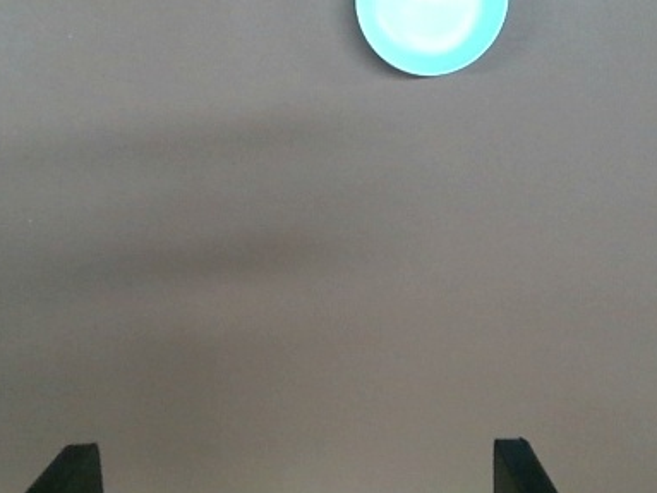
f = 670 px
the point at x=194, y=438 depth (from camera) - 693 millimetres.
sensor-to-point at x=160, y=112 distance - 587 millimetres.
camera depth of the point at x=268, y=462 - 697 millimetres.
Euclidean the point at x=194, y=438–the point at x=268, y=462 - 80 millimetres.
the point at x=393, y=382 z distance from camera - 660 millimetres.
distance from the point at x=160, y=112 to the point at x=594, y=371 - 477 millimetres.
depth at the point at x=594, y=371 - 645 millimetres.
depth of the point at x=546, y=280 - 618 millimetres.
